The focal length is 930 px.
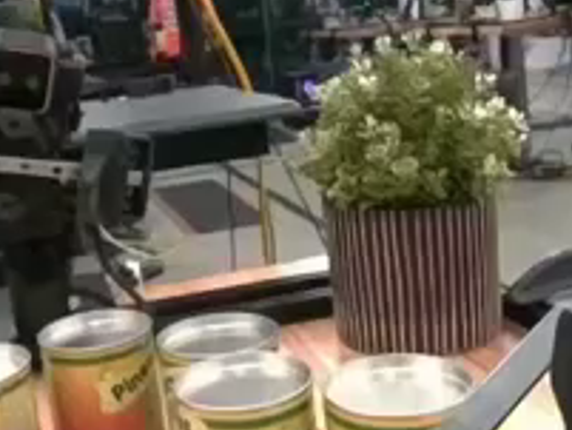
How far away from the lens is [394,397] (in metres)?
0.414

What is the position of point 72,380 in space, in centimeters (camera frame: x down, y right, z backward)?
(9.3, -12.1, -51.2)

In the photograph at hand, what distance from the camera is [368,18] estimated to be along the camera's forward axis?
533.2 cm

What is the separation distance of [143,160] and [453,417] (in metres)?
0.432

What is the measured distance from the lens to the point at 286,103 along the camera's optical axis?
1236 millimetres

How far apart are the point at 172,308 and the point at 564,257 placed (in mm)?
342

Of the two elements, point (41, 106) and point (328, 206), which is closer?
point (41, 106)

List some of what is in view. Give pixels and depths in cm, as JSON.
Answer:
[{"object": "potted plant", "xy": [414, 206], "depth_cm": 67.9}]

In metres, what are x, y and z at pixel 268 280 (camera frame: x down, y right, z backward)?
(0.062, -0.019, -0.884)

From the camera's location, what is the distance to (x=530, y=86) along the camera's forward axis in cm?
539.5

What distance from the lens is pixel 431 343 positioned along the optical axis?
704 mm

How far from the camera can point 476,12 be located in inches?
195.81

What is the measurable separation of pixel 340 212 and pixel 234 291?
0.198m

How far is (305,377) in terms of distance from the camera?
448mm

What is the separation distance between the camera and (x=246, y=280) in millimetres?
906

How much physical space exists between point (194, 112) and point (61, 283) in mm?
557
